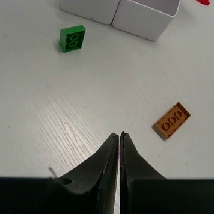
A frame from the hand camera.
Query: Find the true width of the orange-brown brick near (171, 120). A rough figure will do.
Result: 31 mm
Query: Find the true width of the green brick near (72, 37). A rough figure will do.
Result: 40 mm
